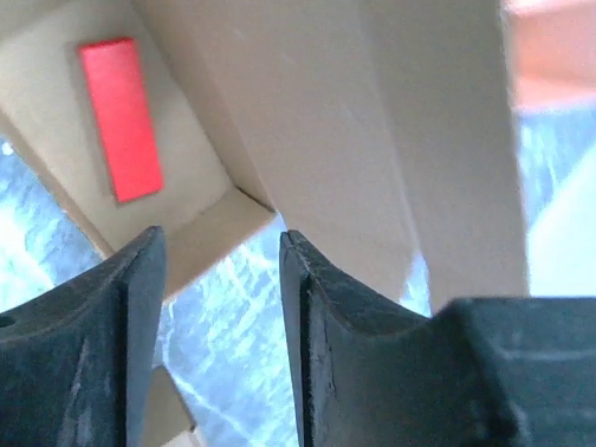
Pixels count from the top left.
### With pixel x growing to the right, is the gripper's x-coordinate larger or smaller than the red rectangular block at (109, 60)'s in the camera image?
larger

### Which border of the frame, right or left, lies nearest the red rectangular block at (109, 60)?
left

